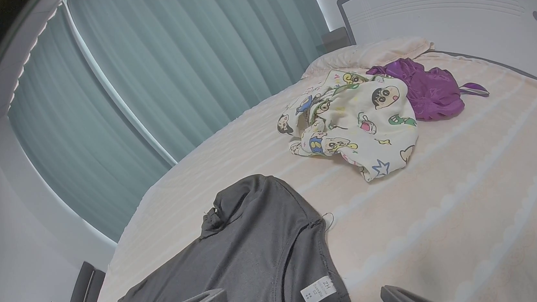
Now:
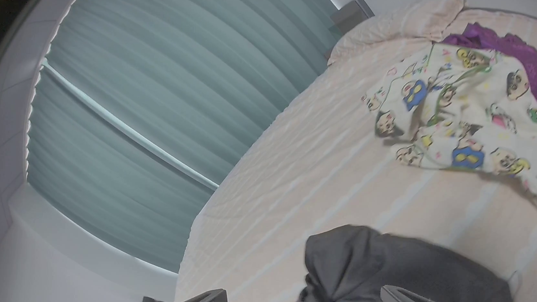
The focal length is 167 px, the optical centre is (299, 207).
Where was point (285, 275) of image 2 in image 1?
[196, 221]
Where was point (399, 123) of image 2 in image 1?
[290, 123]
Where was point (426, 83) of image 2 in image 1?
[313, 97]
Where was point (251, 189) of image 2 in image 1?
[199, 166]
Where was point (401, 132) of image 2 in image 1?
[292, 130]
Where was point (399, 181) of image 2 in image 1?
[284, 163]
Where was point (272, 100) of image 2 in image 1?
[246, 97]
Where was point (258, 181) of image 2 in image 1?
[207, 160]
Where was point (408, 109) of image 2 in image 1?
[296, 114]
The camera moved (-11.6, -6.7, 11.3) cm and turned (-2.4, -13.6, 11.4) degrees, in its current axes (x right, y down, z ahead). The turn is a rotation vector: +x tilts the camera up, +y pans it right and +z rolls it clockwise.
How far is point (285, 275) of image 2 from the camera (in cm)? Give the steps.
In image 1: (196, 221)
Lens distortion: too large to triangulate
Depth ~ 28.4 cm
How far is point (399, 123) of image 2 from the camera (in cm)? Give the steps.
In image 1: (290, 123)
Lens distortion: too large to triangulate
Depth ~ 19.2 cm
